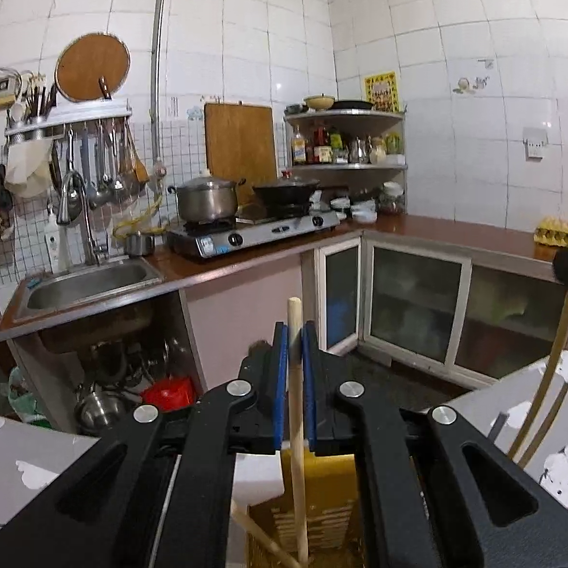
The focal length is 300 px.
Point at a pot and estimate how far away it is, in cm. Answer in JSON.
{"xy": [206, 199], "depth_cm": 107.7}
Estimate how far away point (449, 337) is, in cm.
119.5
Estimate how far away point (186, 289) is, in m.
0.906
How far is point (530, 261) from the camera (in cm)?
84.5
